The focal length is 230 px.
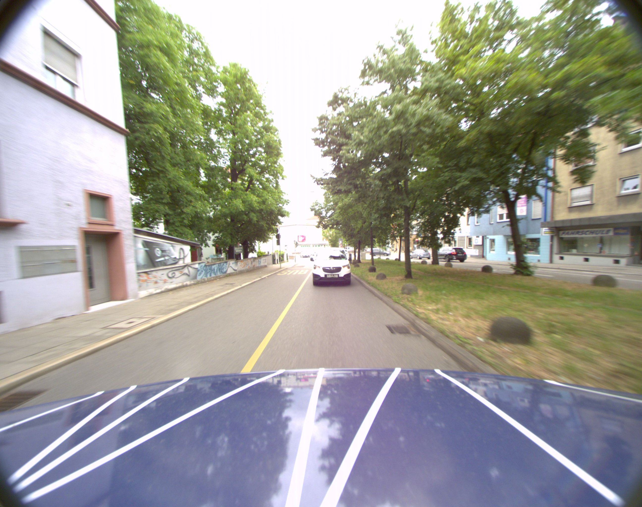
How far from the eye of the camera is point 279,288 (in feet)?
35.7

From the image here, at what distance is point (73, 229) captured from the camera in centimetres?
591

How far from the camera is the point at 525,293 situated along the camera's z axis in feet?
21.0

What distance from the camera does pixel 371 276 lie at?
11.6 m

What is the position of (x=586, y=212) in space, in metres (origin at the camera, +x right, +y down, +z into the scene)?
(18.56, -3.07, 15.81)

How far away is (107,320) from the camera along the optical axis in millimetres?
5865

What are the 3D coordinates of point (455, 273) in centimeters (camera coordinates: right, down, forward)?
(663, 85, 1119)

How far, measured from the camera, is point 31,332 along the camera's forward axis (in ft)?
16.2

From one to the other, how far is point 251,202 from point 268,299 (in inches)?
348

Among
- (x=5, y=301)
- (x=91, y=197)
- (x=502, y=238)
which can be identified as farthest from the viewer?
(x=502, y=238)

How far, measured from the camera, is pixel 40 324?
5.17 metres

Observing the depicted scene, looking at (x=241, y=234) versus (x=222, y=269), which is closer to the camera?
(x=222, y=269)

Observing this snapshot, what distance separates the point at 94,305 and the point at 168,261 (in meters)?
3.34

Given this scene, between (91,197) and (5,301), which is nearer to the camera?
(5,301)

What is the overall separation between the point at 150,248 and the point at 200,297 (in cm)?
283

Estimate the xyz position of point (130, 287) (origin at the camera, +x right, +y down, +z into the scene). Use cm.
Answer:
(-645, 106, 756)

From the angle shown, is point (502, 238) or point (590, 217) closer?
point (590, 217)

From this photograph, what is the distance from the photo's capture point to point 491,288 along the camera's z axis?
705cm

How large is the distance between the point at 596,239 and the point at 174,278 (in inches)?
1061

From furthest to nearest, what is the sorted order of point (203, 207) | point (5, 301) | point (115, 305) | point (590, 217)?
point (590, 217) → point (203, 207) → point (115, 305) → point (5, 301)

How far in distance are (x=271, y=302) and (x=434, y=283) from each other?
5970 millimetres

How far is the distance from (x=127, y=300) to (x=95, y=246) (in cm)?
190

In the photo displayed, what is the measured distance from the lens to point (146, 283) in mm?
8384
